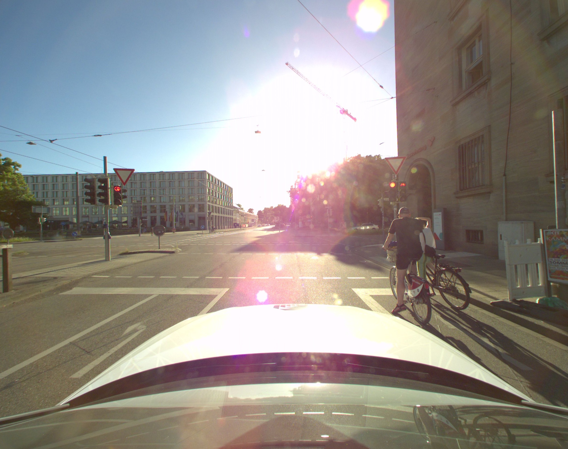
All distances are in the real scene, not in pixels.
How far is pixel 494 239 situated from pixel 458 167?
11.0 feet

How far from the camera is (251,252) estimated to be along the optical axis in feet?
39.2

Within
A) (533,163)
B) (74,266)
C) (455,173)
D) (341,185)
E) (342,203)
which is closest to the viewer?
(533,163)

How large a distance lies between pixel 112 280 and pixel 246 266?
3949 mm

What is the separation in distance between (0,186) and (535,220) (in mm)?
66672

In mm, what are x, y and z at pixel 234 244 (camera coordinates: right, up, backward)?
(-4159, -1638, -16402)

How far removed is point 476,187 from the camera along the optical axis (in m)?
8.30

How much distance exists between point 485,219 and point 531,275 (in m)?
5.67

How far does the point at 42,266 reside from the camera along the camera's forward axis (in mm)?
8604

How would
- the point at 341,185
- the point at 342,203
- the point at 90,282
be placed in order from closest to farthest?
1. the point at 90,282
2. the point at 342,203
3. the point at 341,185

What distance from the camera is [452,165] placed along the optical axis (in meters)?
9.67

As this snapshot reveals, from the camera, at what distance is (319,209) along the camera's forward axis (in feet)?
145

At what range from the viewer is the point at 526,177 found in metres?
6.64

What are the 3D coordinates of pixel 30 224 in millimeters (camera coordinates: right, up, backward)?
(-45347, -156, -37369)

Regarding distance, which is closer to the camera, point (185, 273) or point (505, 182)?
point (185, 273)

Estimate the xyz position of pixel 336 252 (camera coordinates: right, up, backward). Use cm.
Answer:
(269, -161, -1166)

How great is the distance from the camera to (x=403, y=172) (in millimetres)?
13848

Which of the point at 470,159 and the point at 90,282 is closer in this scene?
the point at 90,282

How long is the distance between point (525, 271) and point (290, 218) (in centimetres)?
6934

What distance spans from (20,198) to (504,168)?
60834 millimetres

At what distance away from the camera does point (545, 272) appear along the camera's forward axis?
11.9 feet

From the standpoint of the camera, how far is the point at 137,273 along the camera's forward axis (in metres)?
6.95
